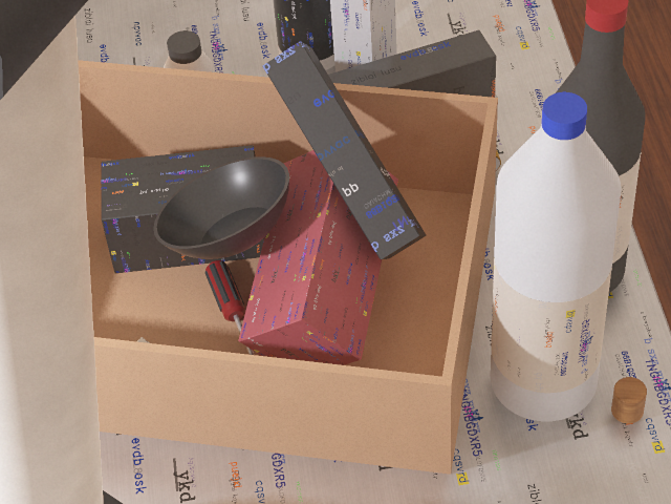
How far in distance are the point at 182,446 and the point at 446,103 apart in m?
0.363

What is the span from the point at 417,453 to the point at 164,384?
0.203 metres

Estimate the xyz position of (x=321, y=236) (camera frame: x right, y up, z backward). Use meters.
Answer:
(-0.011, 0.012, -1.281)

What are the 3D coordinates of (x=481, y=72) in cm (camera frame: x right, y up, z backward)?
(13.2, 16.2, -144.7)

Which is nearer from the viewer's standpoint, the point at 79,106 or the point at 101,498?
the point at 79,106

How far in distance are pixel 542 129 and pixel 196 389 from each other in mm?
342

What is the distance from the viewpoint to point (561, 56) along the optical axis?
5.108ft

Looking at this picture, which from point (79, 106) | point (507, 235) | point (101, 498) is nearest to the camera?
point (79, 106)

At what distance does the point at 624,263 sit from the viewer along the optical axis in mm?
1358

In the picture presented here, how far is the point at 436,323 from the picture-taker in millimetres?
1352

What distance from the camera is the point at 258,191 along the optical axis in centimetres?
134.2

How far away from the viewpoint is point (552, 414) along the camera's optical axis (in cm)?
127.9

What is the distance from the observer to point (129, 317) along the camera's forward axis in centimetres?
137.5

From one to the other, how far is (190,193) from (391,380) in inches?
10.95

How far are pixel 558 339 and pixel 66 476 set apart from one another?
427 millimetres

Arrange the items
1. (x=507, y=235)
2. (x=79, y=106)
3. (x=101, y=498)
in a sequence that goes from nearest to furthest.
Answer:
(x=79, y=106), (x=101, y=498), (x=507, y=235)

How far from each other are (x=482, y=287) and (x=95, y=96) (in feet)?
1.259

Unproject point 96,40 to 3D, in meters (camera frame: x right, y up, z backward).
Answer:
(-0.238, 0.211, -1.607)

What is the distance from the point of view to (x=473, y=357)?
133.2 cm

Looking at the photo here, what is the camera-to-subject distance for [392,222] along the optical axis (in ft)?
4.210

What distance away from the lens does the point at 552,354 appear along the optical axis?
1.217 metres
